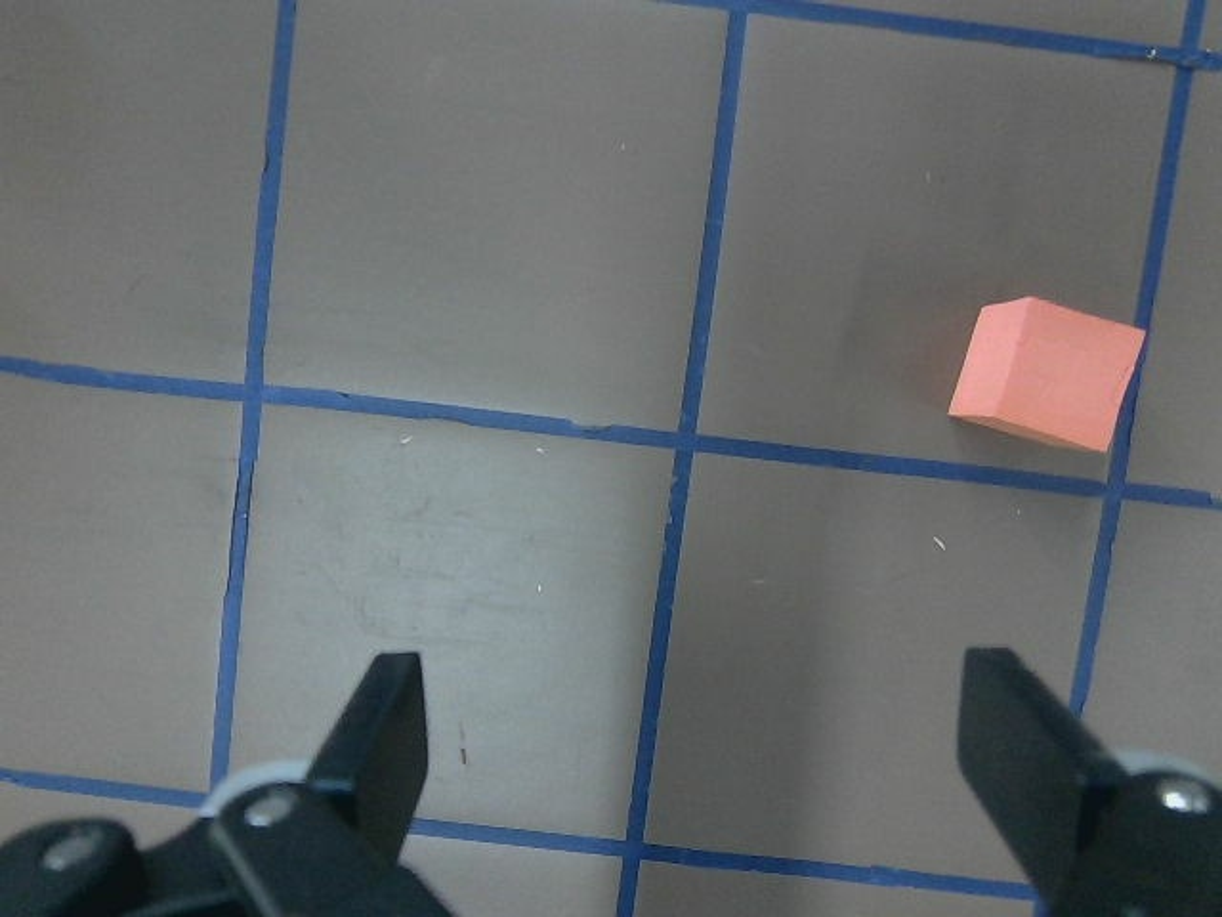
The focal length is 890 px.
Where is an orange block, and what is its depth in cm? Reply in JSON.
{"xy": [1045, 373], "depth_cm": 43.0}
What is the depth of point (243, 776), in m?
0.51
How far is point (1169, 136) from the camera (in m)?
0.48
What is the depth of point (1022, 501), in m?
0.50
